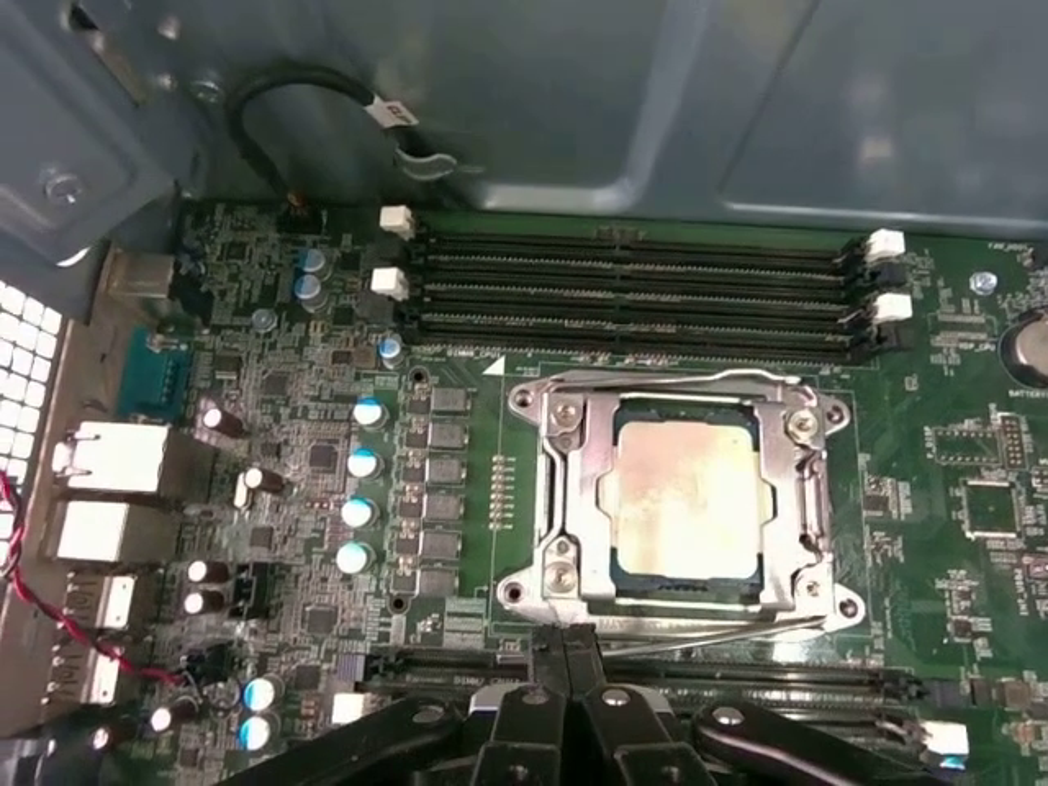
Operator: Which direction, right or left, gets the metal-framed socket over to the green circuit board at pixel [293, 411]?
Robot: left
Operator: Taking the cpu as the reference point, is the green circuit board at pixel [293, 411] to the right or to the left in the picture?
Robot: left
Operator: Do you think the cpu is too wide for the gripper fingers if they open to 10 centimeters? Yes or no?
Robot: No.
